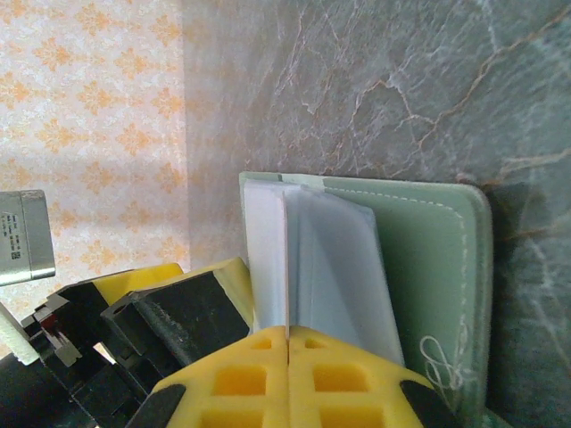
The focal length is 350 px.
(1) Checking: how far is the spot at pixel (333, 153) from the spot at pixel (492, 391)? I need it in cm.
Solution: Close to 7.8 centimeters.
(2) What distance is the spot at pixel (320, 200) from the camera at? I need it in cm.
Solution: 10.3 centimeters or so.
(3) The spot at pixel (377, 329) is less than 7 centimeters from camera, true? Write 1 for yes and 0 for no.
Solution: 0
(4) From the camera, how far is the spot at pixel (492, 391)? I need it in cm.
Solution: It's about 6.3 centimeters away.
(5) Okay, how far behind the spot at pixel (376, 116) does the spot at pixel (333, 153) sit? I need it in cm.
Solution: That's about 2.3 centimeters.
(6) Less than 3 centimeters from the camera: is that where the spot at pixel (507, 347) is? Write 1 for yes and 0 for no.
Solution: 0
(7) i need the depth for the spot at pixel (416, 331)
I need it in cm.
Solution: The camera is 7.7 centimeters from the spot at pixel (416, 331).
